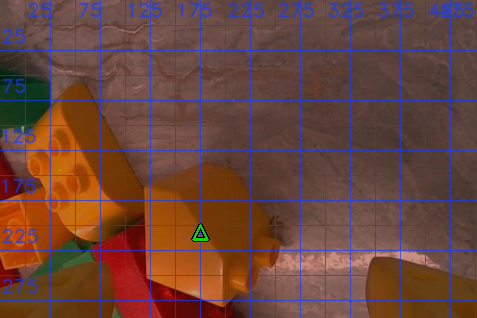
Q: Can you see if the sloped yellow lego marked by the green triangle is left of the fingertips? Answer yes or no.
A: Yes.
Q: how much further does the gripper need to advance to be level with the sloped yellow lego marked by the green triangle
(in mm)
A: 18 mm.
